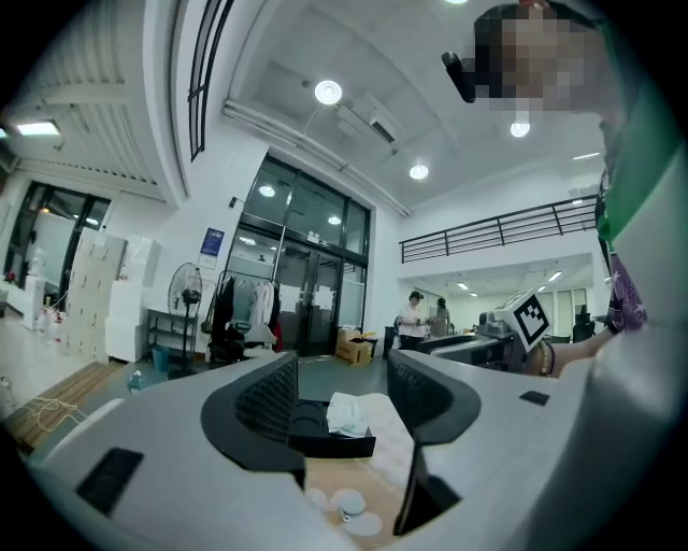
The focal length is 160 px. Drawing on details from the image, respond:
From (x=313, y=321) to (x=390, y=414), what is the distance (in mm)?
3385

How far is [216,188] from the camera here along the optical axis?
7.836 feet

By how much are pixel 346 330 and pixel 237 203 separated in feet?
11.867

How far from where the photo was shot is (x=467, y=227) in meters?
4.156

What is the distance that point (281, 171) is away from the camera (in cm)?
366.4

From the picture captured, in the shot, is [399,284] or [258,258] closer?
[258,258]

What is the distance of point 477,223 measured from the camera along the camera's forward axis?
3.854m

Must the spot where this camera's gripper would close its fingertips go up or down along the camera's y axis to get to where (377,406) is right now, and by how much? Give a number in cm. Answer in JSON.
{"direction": "down", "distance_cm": 56.5}

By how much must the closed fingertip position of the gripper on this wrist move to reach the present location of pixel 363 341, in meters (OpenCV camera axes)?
(0.491, 1.653, 3.822)

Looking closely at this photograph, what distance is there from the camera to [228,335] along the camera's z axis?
8.210 feet

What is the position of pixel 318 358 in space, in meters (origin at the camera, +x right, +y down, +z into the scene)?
(-0.590, 1.974, 3.528)

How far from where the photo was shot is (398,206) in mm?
5495

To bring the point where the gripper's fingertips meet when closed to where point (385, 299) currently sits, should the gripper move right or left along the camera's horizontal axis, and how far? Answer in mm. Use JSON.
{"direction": "right", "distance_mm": 1298}

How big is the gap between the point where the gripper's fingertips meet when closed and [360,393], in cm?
266.0

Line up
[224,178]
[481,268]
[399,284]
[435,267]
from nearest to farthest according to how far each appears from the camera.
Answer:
[224,178] < [481,268] < [435,267] < [399,284]

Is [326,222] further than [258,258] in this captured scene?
Yes

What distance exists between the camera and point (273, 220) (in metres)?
3.473

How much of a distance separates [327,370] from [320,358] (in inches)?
27.99

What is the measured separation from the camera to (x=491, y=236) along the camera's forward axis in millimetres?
3570

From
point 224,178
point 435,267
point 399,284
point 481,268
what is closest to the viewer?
point 224,178

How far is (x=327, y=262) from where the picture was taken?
421.5cm

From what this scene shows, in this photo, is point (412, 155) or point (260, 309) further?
point (412, 155)

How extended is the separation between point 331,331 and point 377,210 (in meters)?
4.162

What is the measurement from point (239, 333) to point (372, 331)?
11.164 feet

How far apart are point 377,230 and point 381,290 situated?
1.927 metres

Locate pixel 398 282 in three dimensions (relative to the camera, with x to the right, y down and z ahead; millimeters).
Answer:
(1918, 294, 5613)

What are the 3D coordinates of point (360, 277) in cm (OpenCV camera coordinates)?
(51.0, 9.0, 499.8)
